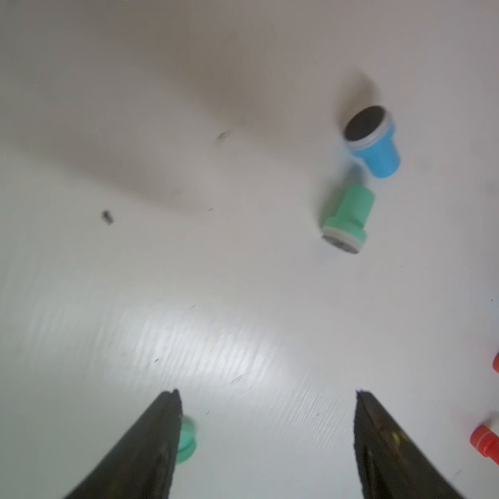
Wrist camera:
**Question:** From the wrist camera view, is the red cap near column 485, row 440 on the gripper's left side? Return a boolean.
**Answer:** False

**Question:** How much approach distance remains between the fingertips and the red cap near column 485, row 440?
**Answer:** 4.7 inches.

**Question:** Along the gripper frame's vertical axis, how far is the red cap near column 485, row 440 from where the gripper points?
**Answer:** Down 8.9 inches.

